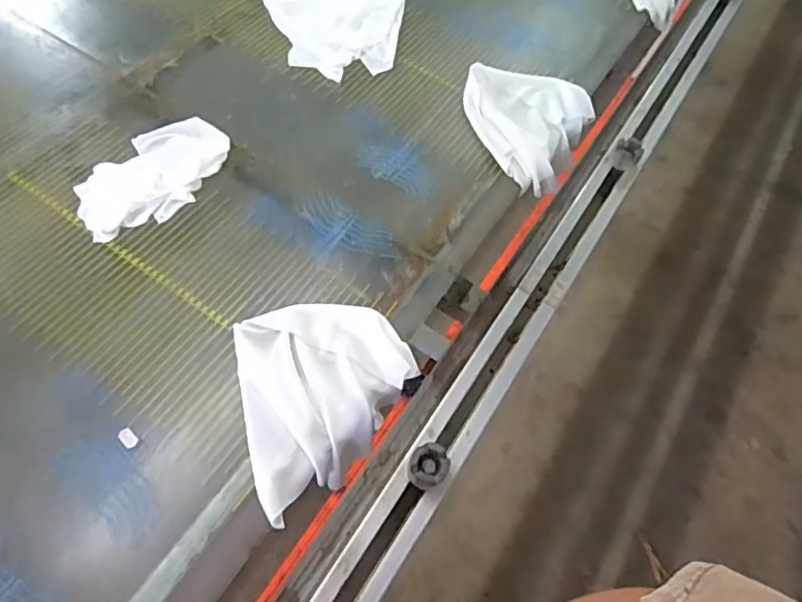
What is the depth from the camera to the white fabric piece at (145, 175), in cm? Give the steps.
Edges: (85, 228), (220, 130)
Actual size parallel to the image plane ≈ 21.2 cm
Size in the image = √((220 - 85)² + (228 - 130)²) = 167 px
Focal length ≈ 590 px
Depth = focal length × actual size / size in the image = 590 × 21.2 / 167 = 74.9 cm
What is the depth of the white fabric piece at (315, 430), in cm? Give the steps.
Edges: (281, 308), (281, 529)
Actual size parallel to the image plane ≈ 23.9 cm
Size in the image = 529 - 308 = 221 px
Depth = focal length × actual size / size in the image = 590 × 23.9 / 221 = 63.8 cm
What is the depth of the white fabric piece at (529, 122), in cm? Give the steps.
Edges: (535, 75), (535, 196)
Actual size parallel to the image plane ≈ 17.8 cm
Size in the image = 196 - 75 = 121 px
Depth = focal length × actual size / size in the image = 590 × 17.8 / 121 = 86.8 cm
